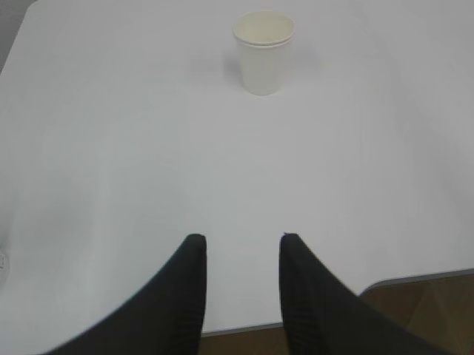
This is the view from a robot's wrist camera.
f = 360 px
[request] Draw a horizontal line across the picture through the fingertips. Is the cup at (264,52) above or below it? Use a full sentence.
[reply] The cup at (264,52) appears above the fingertips in the picture.
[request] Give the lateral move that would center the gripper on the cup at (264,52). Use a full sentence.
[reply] The side offset from the fingertips to the cup at (264,52) works out to 2.8 centimeters to the right.
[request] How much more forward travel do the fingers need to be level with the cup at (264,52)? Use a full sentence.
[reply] For the fingertips to be even with the cup at (264,52), the arm must advance 34.9 centimeters.
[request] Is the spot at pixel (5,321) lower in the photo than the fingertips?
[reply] Yes.
